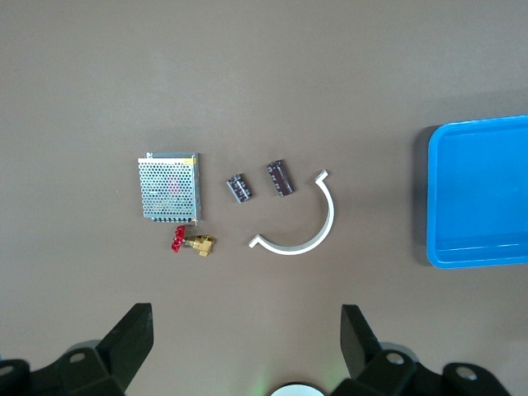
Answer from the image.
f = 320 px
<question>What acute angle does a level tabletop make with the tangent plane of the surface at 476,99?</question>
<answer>0 deg</answer>
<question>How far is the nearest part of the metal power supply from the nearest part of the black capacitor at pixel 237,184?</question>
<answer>4.9 centimetres</answer>
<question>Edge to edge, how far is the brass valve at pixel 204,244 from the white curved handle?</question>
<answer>6.7 centimetres</answer>
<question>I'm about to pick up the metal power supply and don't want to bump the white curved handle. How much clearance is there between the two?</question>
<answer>10.3 centimetres</answer>
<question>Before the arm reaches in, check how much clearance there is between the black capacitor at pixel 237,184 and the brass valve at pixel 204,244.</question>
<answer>9.5 centimetres</answer>
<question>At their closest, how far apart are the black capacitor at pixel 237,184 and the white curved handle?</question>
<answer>6.6 centimetres</answer>
